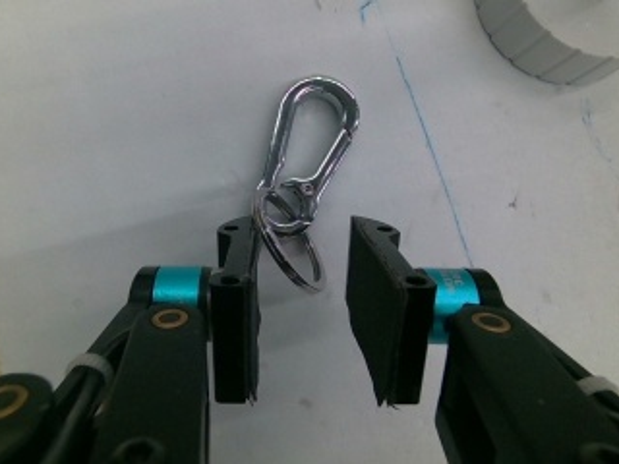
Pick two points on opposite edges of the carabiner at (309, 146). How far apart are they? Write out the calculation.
True size ~ 4.7 cm
Endpoints: (286, 234), (328, 78)
Size in pixels = sqrt((328 - 286)**2 + (234 - 78)**2) = 162 px
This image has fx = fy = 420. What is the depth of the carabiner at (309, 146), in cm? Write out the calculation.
Distance from the camera = focal length * true size / size in pixels = 420 * 4.7 / 162 = 12.2 cm
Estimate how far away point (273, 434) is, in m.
0.116
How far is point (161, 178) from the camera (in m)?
0.118
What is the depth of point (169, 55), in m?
0.120
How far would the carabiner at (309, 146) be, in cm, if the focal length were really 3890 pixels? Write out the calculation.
Distance from the camera = focal length * true size / size in pixels = 3890 * 4.7 / 162 = 112.9 cm
